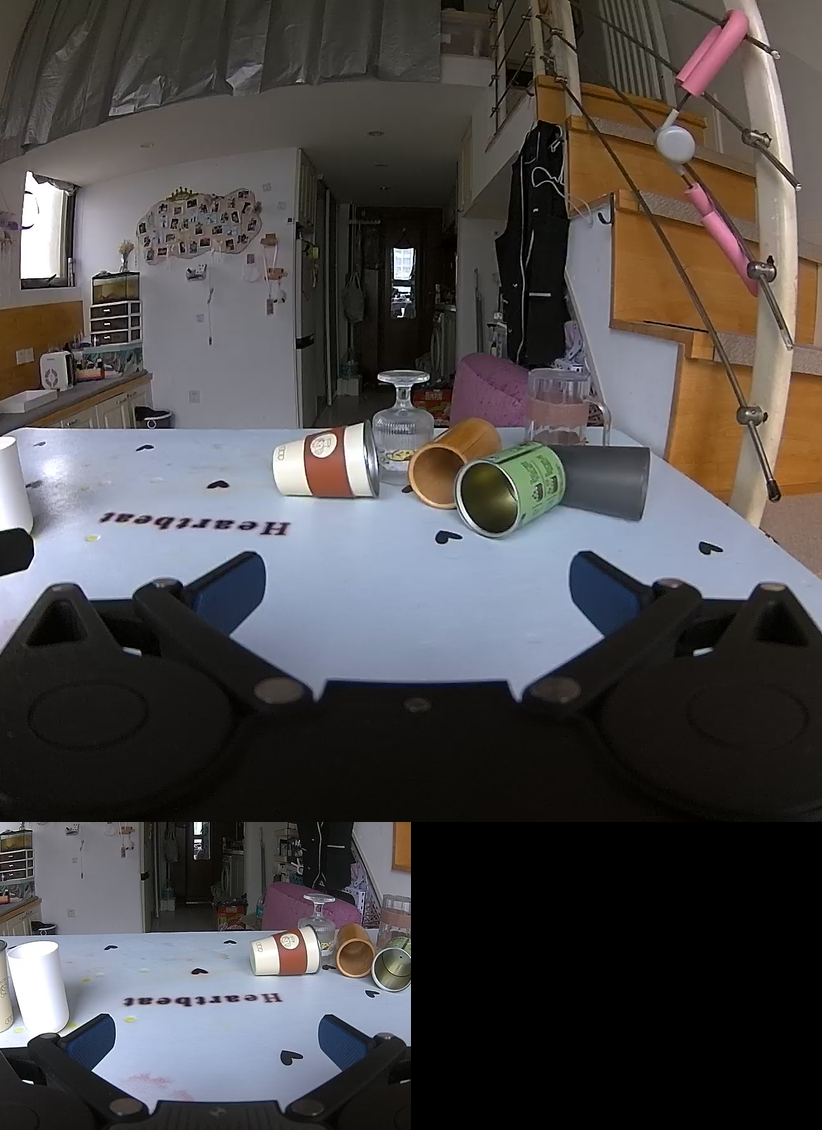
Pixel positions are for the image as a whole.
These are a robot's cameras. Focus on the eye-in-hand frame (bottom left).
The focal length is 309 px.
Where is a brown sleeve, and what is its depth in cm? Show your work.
Location: (286, 951)
Edges: (278, 954), (306, 950)
Size in pixels = sqrt((306 - 278)^2 + (954 - 950)^2) = 28 px
Actual size ≈ 4.3 cm
Distance = focal length * actual size / size in pixels = 309 * 4.3 / 28 = 47.5 cm
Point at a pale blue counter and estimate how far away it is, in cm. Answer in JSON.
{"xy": [218, 1040], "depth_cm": 31.3}
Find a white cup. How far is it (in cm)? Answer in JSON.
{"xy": [39, 987], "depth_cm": 27.8}
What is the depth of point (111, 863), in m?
2.62
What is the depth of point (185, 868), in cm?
445.6
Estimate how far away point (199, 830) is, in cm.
435.4
